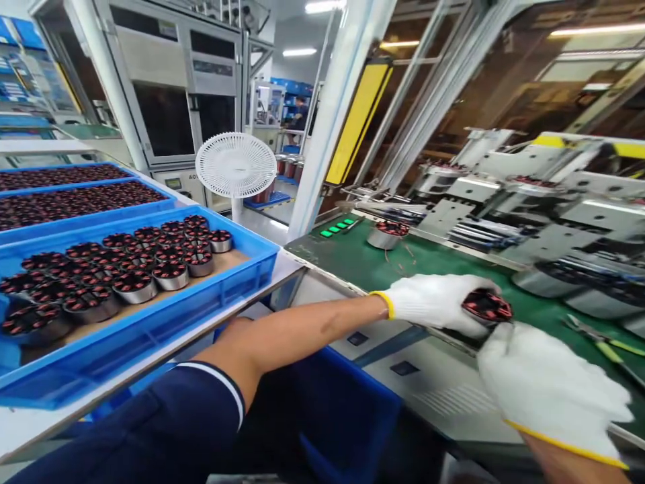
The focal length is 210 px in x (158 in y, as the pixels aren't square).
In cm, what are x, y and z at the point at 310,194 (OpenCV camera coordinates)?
(-3.7, -16.2, 54.9)

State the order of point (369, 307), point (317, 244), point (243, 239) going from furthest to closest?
1. point (243, 239)
2. point (317, 244)
3. point (369, 307)

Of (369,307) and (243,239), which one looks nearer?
(369,307)

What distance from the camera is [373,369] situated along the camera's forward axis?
0.864 meters

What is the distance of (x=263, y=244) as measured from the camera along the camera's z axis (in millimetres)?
470

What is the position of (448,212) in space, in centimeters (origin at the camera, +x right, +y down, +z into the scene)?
(23.6, -7.9, 48.7)

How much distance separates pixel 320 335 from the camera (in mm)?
266

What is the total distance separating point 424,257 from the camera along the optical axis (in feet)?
1.886

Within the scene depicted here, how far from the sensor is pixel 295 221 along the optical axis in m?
0.635

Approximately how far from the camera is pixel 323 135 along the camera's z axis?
1.465ft

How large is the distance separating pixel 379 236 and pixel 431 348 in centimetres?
48.2

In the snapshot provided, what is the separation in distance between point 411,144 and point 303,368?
1396 mm

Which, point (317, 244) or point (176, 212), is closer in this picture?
point (317, 244)

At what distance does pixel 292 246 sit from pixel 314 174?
0.800 feet

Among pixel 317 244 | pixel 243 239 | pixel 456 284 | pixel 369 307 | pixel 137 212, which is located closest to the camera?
pixel 369 307

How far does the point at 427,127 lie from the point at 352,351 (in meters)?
1.227

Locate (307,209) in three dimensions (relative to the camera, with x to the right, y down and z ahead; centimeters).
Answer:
(-4.6, -11.7, 57.7)

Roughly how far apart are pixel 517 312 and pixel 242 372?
51.2 cm

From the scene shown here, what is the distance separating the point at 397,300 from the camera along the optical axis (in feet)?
1.006

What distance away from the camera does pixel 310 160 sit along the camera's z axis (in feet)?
1.647

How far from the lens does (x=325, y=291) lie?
0.860 metres

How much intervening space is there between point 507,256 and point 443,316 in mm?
296

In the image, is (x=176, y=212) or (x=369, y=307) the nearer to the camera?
(x=369, y=307)
